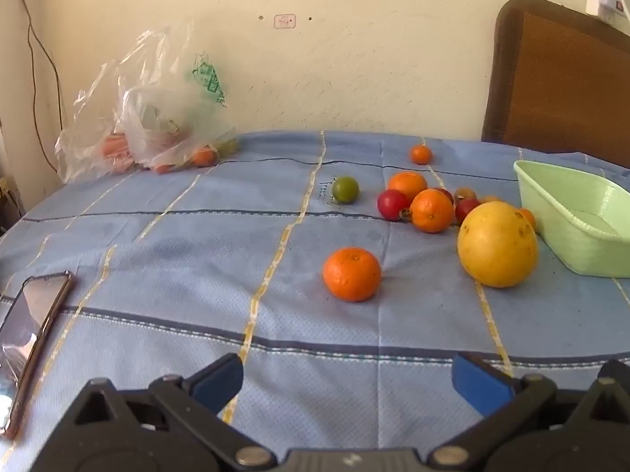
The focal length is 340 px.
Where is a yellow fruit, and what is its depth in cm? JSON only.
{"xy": [496, 239], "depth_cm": 21.2}
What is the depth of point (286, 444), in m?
0.151
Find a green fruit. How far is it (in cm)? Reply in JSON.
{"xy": [345, 190], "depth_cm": 33.1}
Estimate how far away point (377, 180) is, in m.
0.394
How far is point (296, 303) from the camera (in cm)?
22.2
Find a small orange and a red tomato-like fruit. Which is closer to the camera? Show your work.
Small orange: pixel (352, 271), depth ≈ 21.6 cm
Red tomato-like fruit: pixel (392, 202), depth ≈ 30.2 cm
Comparison: 21.6 < 30.2
Closer: small orange
